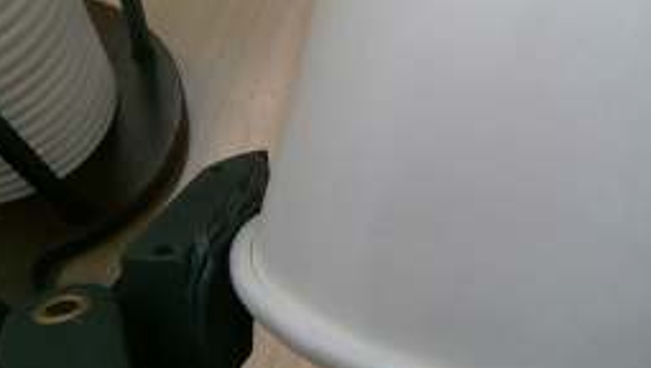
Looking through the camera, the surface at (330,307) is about 6.3cm away.
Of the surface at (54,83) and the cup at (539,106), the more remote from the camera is the surface at (54,83).
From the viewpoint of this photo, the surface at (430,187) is 5.6cm away.
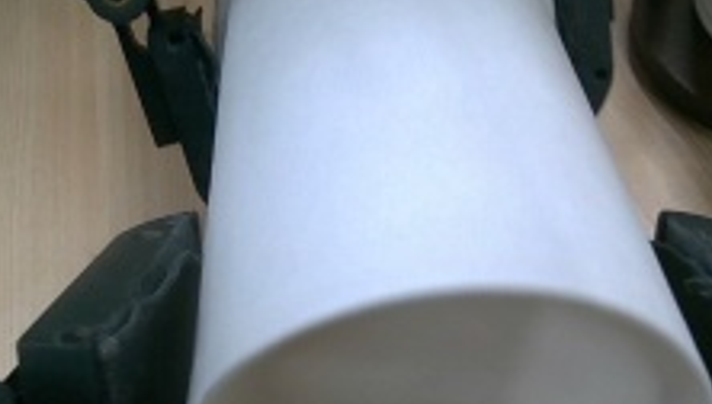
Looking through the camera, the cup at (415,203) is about 6.2cm away.
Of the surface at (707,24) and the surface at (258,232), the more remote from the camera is the surface at (707,24).
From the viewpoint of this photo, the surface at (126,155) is 25.3cm away.
